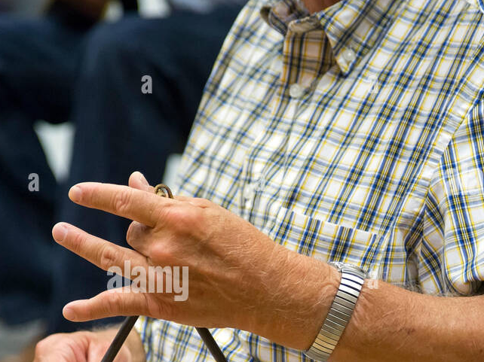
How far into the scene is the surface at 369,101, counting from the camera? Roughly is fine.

approx. 114 cm

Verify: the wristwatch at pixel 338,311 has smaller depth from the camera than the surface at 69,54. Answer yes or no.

yes

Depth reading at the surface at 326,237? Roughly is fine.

approx. 111 cm

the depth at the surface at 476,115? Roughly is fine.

approx. 108 cm

